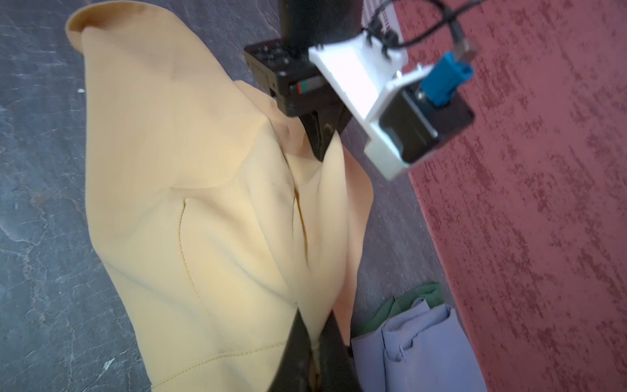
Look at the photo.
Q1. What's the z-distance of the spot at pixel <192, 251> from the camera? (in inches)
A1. 5.7

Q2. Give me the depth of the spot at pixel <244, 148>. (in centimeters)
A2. 20.6

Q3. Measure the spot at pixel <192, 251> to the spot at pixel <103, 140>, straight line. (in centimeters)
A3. 15.3

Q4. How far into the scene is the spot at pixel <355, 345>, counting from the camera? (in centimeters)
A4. 25.7

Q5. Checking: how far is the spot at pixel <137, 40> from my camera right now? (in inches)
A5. 9.6

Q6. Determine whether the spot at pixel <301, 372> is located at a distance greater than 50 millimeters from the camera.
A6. yes

